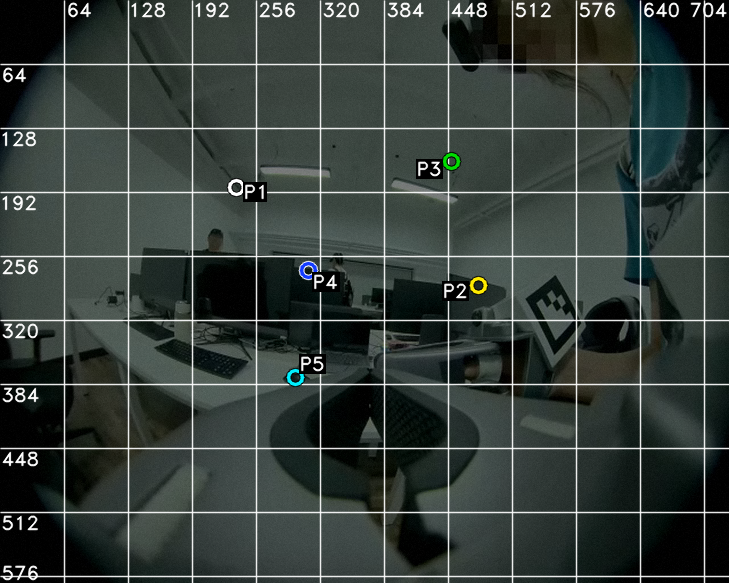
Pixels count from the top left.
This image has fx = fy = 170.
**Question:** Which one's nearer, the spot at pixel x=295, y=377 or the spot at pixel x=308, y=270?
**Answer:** spot at pixel x=295, y=377

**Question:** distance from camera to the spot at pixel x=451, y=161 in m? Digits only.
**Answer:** 2.27

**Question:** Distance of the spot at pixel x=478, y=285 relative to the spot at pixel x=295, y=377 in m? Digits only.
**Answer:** 0.92

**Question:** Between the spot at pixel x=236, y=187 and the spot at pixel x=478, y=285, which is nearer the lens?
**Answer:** spot at pixel x=478, y=285

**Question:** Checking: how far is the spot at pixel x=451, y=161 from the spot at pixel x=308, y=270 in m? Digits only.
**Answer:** 2.88

